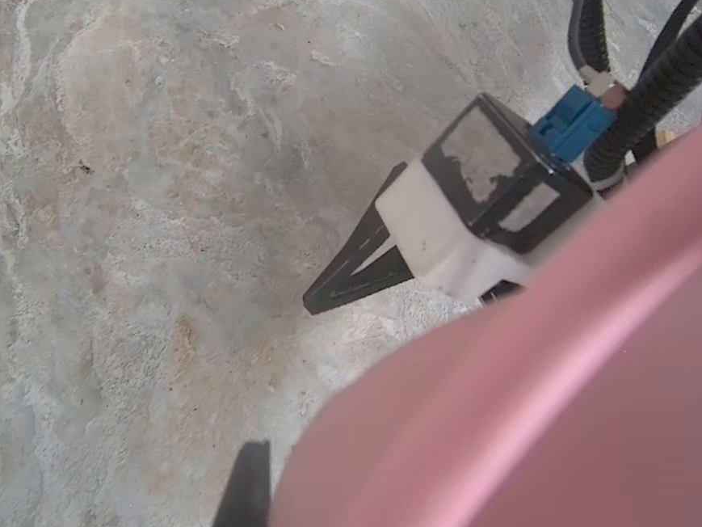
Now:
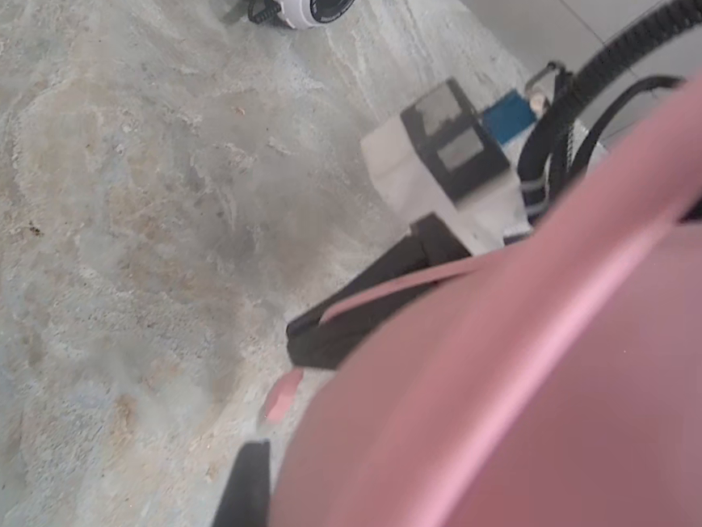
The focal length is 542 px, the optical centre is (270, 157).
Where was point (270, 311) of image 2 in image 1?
[323, 227]
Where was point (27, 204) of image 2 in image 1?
[75, 145]
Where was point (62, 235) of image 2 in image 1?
[111, 171]
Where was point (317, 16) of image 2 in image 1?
out of view
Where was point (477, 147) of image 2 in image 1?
moved
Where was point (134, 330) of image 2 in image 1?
[189, 254]
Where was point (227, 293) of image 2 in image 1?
[278, 212]
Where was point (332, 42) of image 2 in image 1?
out of view
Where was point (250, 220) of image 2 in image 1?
[296, 138]
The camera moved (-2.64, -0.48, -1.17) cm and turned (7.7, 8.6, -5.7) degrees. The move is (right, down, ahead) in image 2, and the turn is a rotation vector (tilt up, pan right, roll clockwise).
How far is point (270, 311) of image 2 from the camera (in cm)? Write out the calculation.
In image 1: (323, 227)
Lens distortion: small, but non-square pixels can throw off triangulation
Depth ≈ 38.0 cm
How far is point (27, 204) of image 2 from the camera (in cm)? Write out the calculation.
In image 1: (75, 145)
Lens distortion: small
Without the rotation = (75, 145) rotated by (-7.7, -8.6, 5.7) degrees = (-25, 195)
Parallax in x = -25 - 27 = -52 px
Pixels from centre = -25 - 270 = -295 px
Depth = (focal length * move right - pixels from centre * move ahead) / parallax = (542 * (-2.64) - (-295) * (-1.17)) / (-52) = (-1430.88 - 345.15) / (-52) = -1776.03 / (-52) = 34.2 cm
